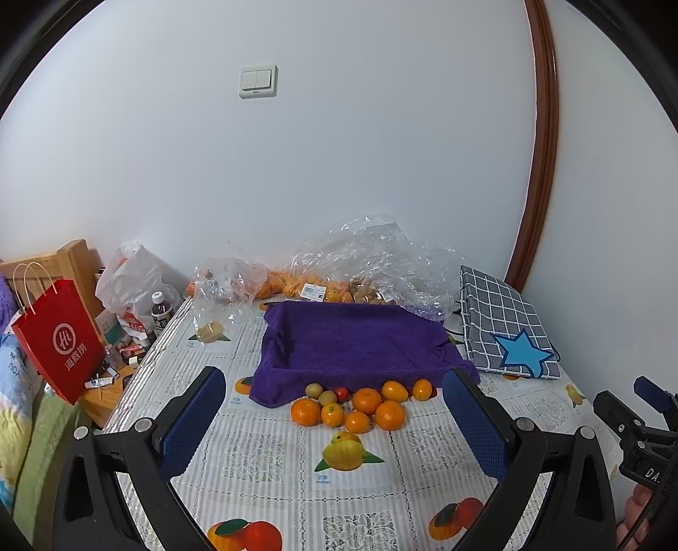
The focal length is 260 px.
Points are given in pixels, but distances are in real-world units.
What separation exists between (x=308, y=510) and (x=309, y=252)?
56.1 cm

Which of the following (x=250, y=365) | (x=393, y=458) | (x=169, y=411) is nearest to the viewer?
(x=169, y=411)

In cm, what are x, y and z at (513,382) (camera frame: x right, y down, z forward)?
(34.8, 17.2, 39.7)

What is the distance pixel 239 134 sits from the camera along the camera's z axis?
514 millimetres

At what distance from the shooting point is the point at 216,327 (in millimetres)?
492

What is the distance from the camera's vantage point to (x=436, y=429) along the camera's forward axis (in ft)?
1.070

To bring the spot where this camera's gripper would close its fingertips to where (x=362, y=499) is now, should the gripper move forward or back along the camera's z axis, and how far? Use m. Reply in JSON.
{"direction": "forward", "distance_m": 0.101}

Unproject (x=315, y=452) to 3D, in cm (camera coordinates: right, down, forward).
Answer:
(-2.5, 20.2, 28.8)

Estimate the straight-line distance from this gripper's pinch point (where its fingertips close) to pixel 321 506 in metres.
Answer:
0.225

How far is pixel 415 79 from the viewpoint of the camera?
454mm

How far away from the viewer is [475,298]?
0.572 metres

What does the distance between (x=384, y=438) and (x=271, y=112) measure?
68.7cm

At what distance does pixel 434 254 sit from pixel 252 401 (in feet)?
1.897

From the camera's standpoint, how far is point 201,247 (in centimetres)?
66.0

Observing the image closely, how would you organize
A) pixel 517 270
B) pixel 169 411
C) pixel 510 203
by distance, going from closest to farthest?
1. pixel 169 411
2. pixel 510 203
3. pixel 517 270

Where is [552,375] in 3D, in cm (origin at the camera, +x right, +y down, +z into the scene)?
(45.7, 17.0, 38.5)

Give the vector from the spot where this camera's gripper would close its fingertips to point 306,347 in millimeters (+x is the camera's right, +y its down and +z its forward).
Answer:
(-52, 64, 340)

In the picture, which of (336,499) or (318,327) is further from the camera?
(318,327)

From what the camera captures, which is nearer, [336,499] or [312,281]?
[336,499]

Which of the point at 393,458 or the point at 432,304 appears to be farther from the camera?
the point at 432,304

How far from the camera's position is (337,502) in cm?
22.9

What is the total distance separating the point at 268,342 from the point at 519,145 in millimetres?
844

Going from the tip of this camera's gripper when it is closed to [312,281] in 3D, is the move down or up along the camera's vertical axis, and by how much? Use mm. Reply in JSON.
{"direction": "up", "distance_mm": 66}

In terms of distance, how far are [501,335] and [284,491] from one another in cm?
53.1

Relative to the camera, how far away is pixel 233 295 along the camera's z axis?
21.03 inches

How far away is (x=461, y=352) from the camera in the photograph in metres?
0.493
